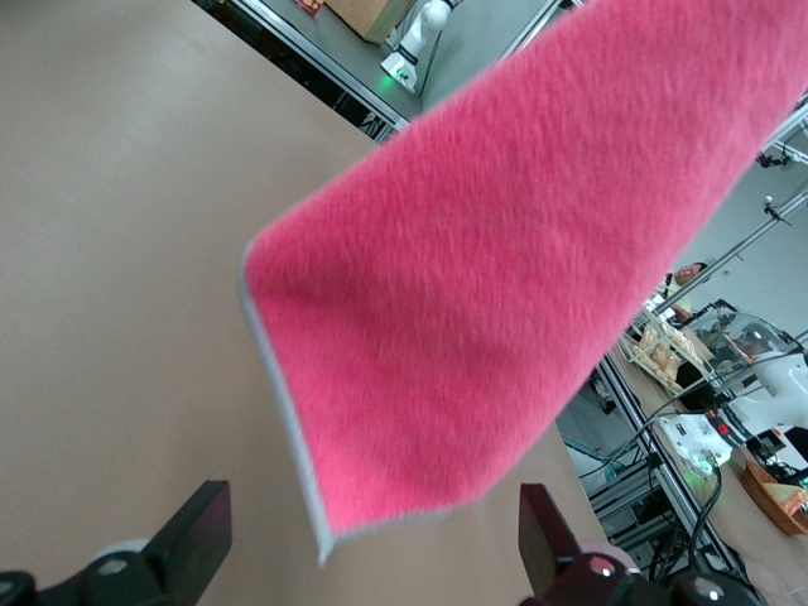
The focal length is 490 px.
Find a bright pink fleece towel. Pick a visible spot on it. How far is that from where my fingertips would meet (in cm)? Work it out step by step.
Where the fingertips would meet: at (377, 493), depth: about 16.4 cm
Bright pink fleece towel: at (436, 302), depth: about 17.5 cm
Ahead = object depth - fingertip depth = 17.5 - 16.4 = 1.1 cm
Right of the fingertips: about 2.0 cm
Down from the fingertips: about -6.4 cm
Distance = sqrt(ahead^2 + right^2 + down^2) = sqrt(1.1^2 + 2.0^2 + (-6.4)^2) = 6.8 cm
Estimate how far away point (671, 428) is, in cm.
154.8
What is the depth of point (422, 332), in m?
0.180
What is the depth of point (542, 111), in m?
0.165
